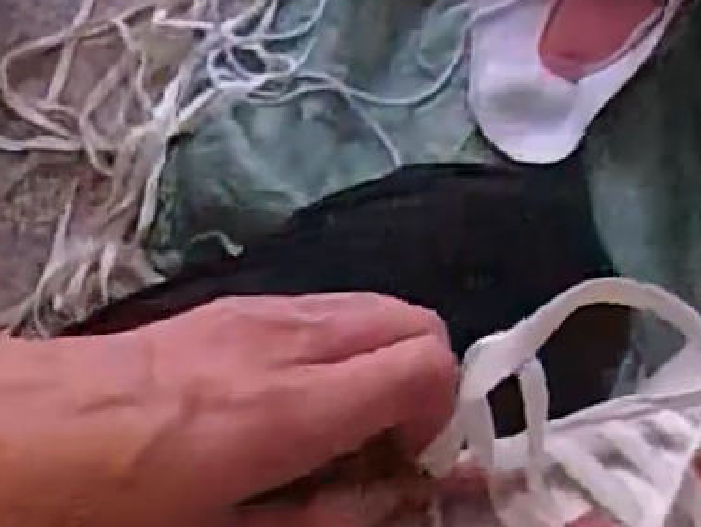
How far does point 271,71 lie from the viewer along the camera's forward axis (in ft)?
2.513

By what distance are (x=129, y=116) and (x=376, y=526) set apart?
1.785 feet

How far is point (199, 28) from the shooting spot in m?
0.788

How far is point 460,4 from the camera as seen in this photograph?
2.506ft

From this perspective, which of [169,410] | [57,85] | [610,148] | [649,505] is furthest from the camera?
[57,85]

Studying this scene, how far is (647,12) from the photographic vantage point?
2.356ft

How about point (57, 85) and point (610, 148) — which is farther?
point (57, 85)

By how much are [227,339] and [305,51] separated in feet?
1.769

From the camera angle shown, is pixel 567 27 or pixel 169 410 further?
pixel 567 27

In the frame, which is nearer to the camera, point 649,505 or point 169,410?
point 169,410

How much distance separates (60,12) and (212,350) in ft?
2.012

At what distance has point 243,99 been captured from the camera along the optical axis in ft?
2.459

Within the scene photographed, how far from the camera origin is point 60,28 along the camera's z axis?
809mm

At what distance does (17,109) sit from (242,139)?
161 mm

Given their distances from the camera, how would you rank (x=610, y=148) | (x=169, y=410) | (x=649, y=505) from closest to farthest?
1. (x=169, y=410)
2. (x=649, y=505)
3. (x=610, y=148)

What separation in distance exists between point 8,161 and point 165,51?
0.423ft

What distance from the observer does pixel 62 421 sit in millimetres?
261

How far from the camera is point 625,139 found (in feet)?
2.372

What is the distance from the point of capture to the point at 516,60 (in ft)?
2.437

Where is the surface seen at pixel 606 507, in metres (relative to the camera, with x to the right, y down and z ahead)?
(0.067, 0.064, 0.298)

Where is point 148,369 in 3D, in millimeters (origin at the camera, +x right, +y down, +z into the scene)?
(-46, 24, 268)

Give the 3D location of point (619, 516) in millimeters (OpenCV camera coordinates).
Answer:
(70, 66, 297)

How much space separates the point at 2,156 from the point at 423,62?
0.292 metres
